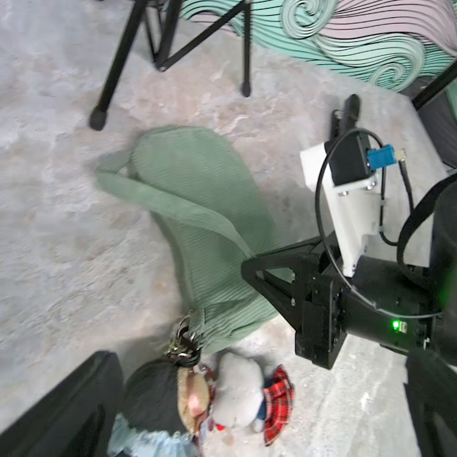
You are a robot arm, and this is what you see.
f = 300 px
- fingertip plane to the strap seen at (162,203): 247 millimetres.
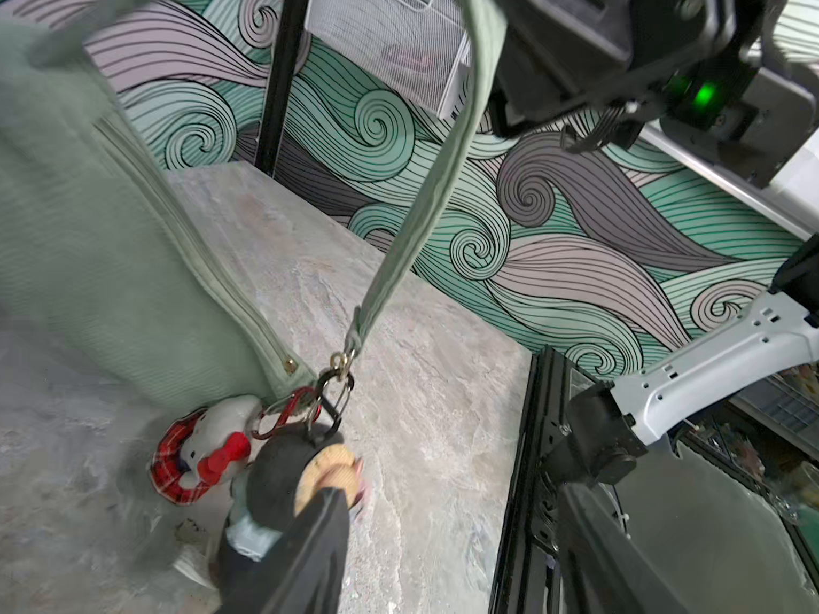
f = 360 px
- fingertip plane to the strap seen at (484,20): 73 millimetres.
